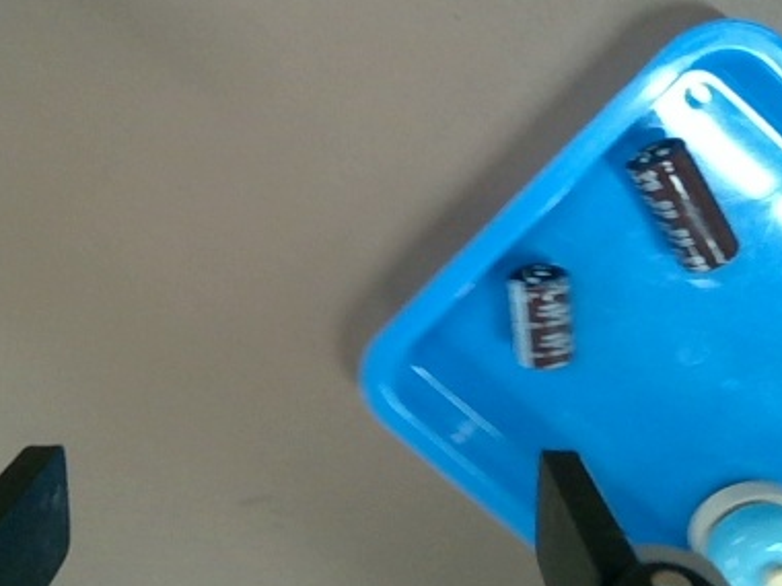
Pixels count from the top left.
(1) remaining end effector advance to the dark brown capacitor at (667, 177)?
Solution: 8.2 in
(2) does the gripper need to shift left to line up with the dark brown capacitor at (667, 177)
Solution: No
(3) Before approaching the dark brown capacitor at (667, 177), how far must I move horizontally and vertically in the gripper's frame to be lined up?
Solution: Right 6.1 in, up 2.0 in
